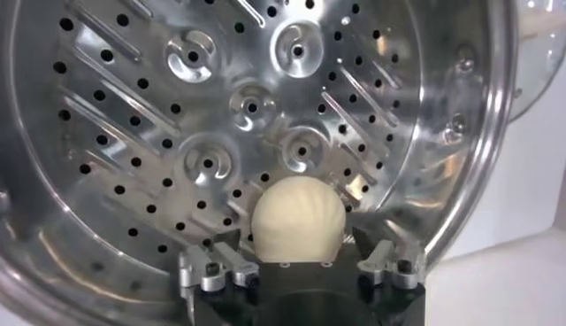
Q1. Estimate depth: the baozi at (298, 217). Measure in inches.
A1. 8.9 inches

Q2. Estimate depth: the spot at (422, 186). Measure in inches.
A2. 8.9 inches

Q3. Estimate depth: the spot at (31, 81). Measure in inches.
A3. 6.8 inches

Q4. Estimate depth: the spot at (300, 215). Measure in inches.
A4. 8.9 inches

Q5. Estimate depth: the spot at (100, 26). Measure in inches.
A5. 6.8 inches

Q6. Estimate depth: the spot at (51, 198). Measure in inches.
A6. 7.4 inches

